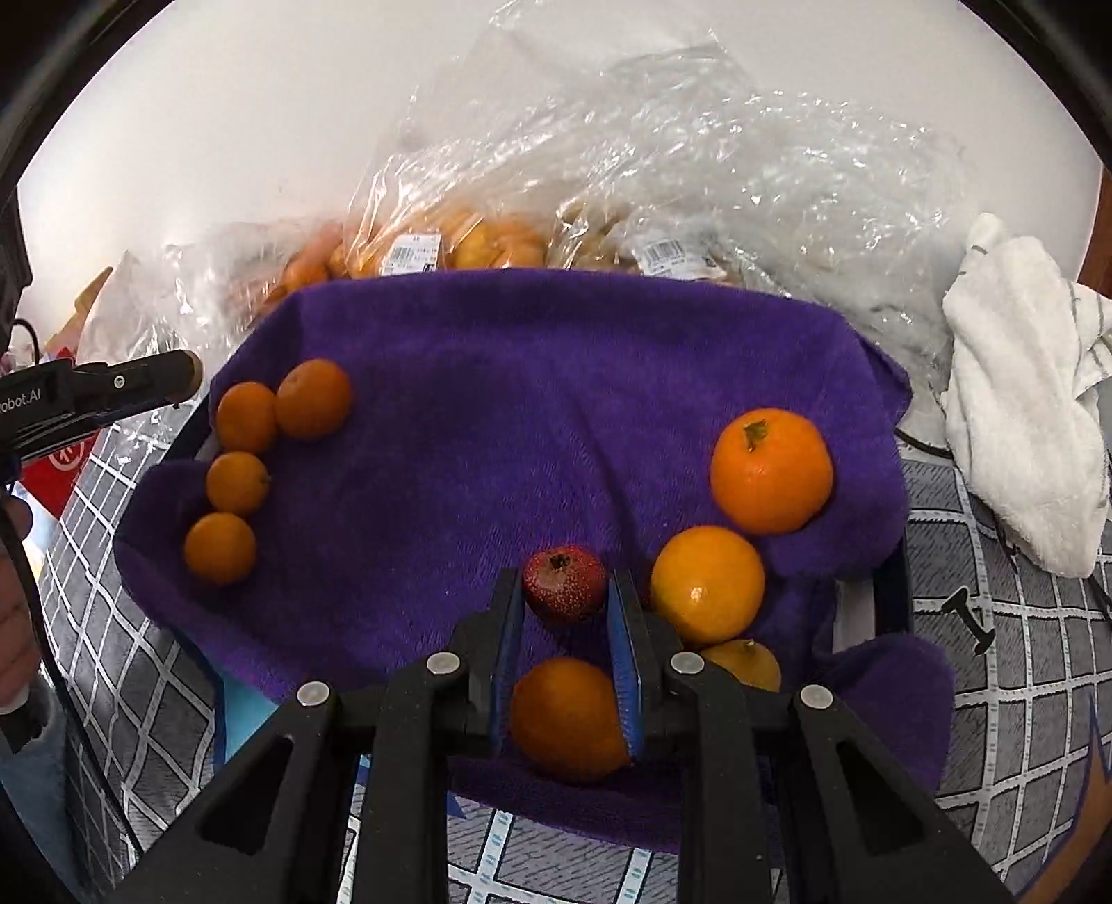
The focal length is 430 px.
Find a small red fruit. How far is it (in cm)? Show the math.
Location: (565, 578)
Opposite edges: (565, 545), (565, 624)
Apparent span = 624 − 545 = 79 px
Actual span ≈ 2.2 cm
Depth = focal length × actual span ÷ apparent span = 430 × 2.2 ÷ 79 = 12.0 cm
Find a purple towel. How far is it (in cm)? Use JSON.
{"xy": [530, 409], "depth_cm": 18.4}
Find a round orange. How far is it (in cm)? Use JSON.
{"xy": [708, 576], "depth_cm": 10.7}
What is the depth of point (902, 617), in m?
0.090
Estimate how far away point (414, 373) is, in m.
0.209
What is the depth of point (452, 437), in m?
0.181
